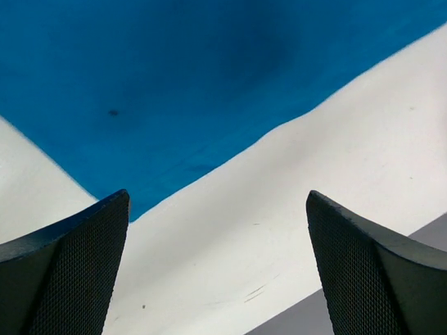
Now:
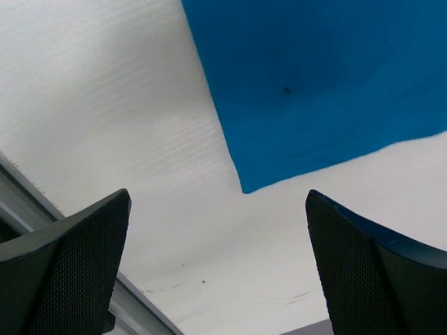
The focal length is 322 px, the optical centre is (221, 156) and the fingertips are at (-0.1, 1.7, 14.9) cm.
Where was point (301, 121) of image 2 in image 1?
[149, 138]
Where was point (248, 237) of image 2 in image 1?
[164, 258]
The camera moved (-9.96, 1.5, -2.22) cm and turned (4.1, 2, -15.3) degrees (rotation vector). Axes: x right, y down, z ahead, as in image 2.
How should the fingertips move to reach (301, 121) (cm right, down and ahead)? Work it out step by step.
Same point in image 1: (149, 138)
Lens distortion: small
With the camera's turn undone = (149, 138) rotated by (-4.1, -2, 15.3) degrees = (142, 141)
Parallax in x = 142 − 301 = -159 px
Pixels from centre = 142 − 221 = -79 px
Depth = (focal length × move right − pixels from centre × move ahead) / parallax = (322 × (-9.96) − (-79) × (-2.22)) / (-159) = (-3207.12 − 175.38) / (-159) = -3382.5 / (-159) = 21.3 cm
Right of the camera = (x − centre x) × depth / focal length = (301 − 221) × 21.3 / 322 = 5.3 cm
Down from the camera = (y − centre y) × depth / focal length = (121 − 156) × 21.3 / 322 = -2.3 cm
Offset = (right, down, depth) − fingertips = (5.3, -2.3, 21.3) − (-0.1, 1.7, 14.9) = (5.4, -4.0, 6.4) cm
Between the fingers? no
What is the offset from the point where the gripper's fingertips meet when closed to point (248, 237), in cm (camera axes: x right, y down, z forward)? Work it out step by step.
Same point in image 1: (164, 258)
Lens distortion: small
With the camera's turn undone = (164, 258) rotated by (-4.1, -2, 15.3) degrees = (122, 264)
Parallax in x = 122 − 248 = -126 px
Pixels from centre = 122 − 221 = -99 px
Depth = (focal length × move right − pixels from centre × move ahead) / parallax = (322 × (-9.96) − (-99) × (-2.22)) / (-126) = (-3207.12 − 219.78) / (-126) = -3426.9 / (-126) = 27.2 cm
Right of the camera = (x − centre x) × depth / focal length = (248 − 221) × 27.2 / 322 = 2.3 cm
Down from the camera = (y − centre y) × depth / focal length = (237 − 156) × 27.2 / 322 = 6.8 cm
Offset = (right, down, depth) − fingertips = (2.3, 6.8, 27.2) − (-0.1, 1.7, 14.9) = (2.4, 5.1, 12.3) cm
Between the fingers? no
